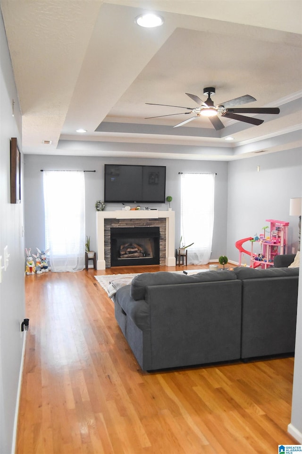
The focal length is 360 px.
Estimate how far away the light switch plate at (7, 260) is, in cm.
204.9
